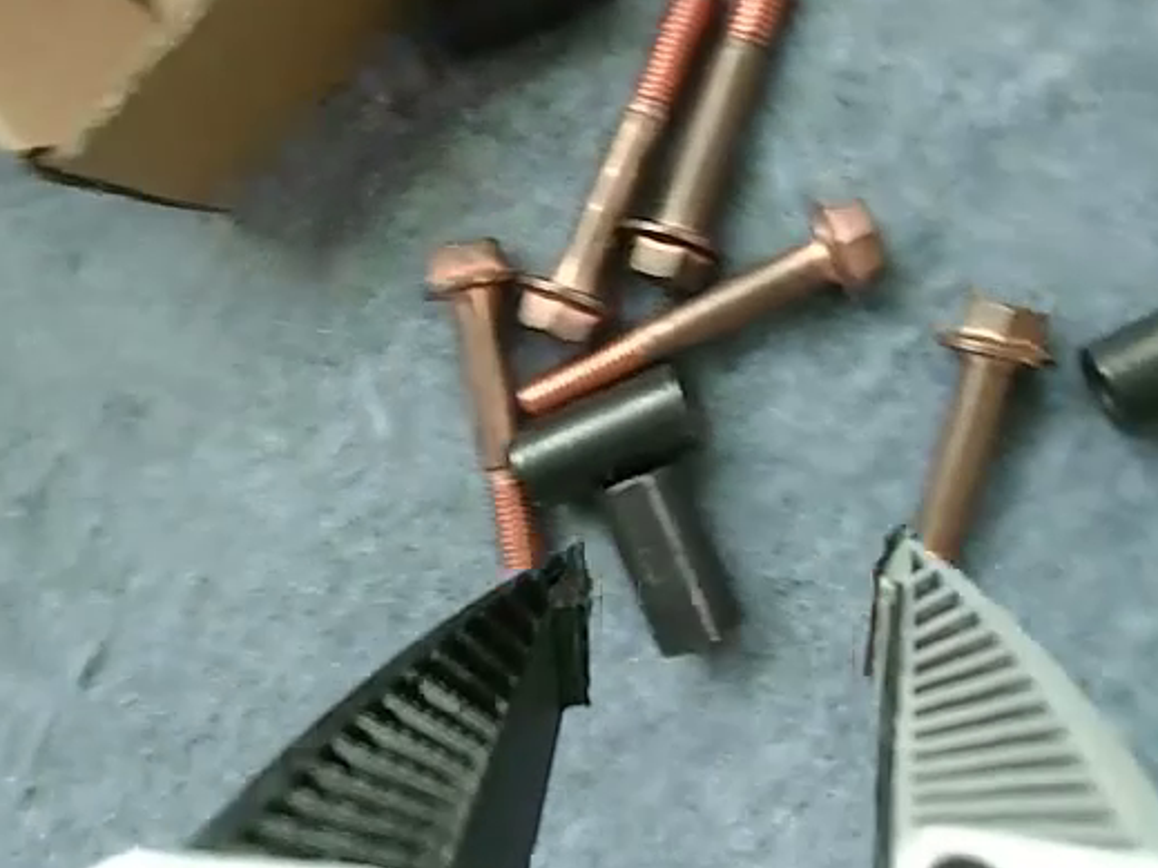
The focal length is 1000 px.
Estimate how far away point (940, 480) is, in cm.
18.3
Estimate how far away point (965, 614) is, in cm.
11.1
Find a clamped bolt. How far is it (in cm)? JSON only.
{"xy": [471, 275], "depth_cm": 19.4}
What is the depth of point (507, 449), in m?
0.197
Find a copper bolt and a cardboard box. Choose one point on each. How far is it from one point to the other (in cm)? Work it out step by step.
Copper bolt: at (844, 253), depth ≈ 17.7 cm
Cardboard box: at (159, 52), depth ≈ 16.9 cm
Difference in the image plane ≈ 12.1 cm
Depth difference = 17.7 − 16.9 = 0.8 cm
Total distance = √(difference in the image plane² + depth difference²) = √(12.1² + 0.8²) = 12.1 cm
